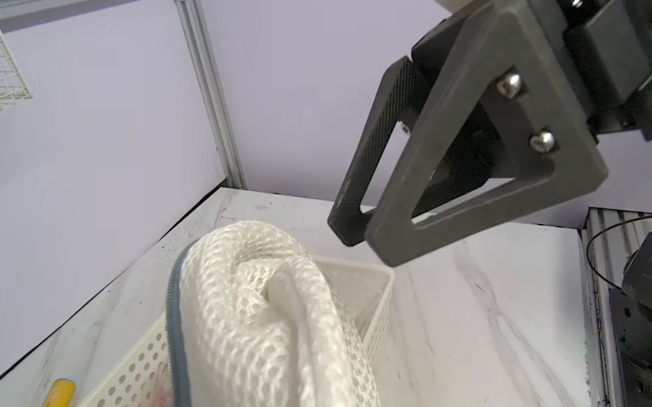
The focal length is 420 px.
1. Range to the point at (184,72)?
84.5 cm
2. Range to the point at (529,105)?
13.5 cm
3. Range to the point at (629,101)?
13.5 cm
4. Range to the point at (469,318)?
54.1 cm
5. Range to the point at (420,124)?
14.2 cm
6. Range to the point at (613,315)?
51.1 cm
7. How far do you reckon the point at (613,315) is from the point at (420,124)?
52.8 cm
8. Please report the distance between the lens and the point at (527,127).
13.8 cm
